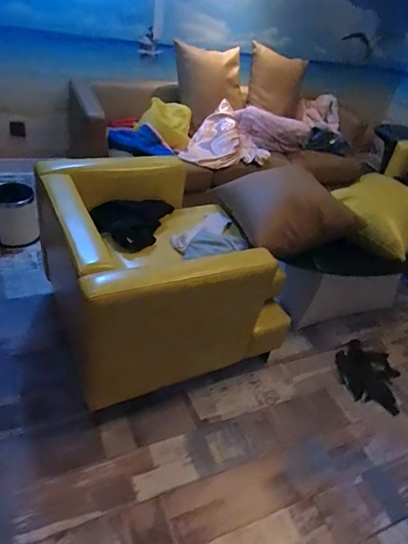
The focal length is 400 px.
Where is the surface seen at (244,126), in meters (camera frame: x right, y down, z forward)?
(0.229, -0.832, 2.278)

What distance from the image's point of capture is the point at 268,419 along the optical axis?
1482 millimetres

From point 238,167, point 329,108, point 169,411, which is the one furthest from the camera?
point 329,108

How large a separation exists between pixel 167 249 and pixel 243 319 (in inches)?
15.55

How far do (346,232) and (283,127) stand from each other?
3.494ft

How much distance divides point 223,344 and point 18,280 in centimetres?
104.7

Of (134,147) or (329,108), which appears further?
(329,108)

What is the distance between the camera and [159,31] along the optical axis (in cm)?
237.5

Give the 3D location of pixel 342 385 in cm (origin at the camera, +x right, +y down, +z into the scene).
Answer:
(56.6, 46.2, 162.6)

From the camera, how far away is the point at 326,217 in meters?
1.500

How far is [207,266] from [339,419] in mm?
835

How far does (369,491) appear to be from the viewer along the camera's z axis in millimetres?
1307

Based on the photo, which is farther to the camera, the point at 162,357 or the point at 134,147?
the point at 134,147

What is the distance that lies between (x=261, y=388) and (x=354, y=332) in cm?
63.9

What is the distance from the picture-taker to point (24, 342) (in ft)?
5.361

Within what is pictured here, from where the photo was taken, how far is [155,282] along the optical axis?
1.079m

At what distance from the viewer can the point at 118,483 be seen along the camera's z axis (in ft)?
4.052

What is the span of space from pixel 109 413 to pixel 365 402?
98.0cm

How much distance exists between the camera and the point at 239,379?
158.1 centimetres

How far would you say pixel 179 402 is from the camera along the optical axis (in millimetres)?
1475

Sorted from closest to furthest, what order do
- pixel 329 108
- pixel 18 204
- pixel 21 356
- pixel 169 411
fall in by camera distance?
pixel 169 411
pixel 21 356
pixel 18 204
pixel 329 108

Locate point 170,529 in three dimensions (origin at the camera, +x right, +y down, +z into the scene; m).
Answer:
(-0.095, 0.738, 1.145)

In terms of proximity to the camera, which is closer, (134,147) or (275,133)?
(134,147)
